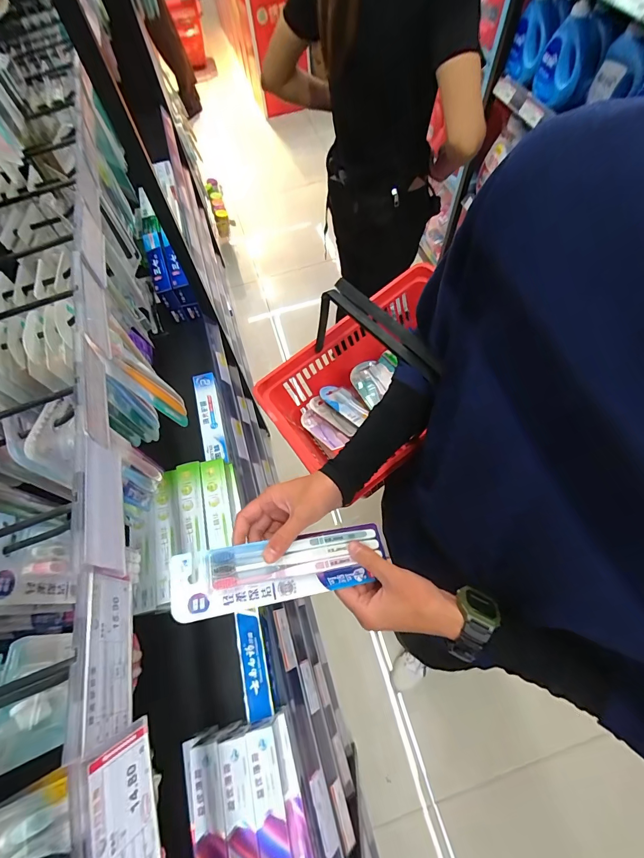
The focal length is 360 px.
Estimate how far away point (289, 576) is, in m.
0.37
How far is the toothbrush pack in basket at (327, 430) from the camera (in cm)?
73.2
